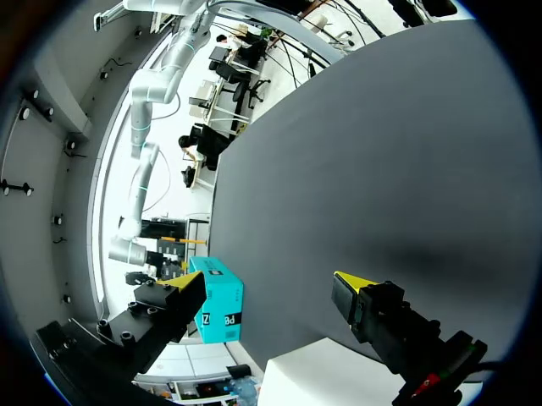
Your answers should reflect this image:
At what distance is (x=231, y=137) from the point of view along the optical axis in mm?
3621

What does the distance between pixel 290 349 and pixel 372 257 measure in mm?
331

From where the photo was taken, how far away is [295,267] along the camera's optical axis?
1.337ft

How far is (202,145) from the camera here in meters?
2.28

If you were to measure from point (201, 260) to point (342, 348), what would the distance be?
0.76 metres

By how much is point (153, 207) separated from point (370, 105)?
3425 mm

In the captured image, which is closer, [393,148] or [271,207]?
[393,148]

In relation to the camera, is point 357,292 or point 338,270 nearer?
point 357,292

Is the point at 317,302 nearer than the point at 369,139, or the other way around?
the point at 369,139

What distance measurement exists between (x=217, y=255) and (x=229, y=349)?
2.97 m

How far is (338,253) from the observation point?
31.2 cm

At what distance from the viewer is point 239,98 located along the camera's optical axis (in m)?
2.63

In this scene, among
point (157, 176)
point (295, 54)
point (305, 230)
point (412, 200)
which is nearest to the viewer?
point (412, 200)

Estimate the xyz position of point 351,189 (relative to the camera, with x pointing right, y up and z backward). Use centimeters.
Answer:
(15.2, 3.4, -30.8)

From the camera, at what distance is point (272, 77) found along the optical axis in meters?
2.56

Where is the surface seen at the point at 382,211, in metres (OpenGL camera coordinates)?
(0.183, -0.006, -0.248)

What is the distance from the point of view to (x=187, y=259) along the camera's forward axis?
2.74 metres

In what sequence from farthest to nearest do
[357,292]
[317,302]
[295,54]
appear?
[295,54] > [317,302] > [357,292]

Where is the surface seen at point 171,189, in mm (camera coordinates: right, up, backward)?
(-1809, 327, -2951)

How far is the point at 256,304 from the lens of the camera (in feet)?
1.75

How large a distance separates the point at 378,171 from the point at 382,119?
0.10 meters

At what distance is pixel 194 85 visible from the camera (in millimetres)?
3097

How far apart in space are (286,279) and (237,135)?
354.2cm
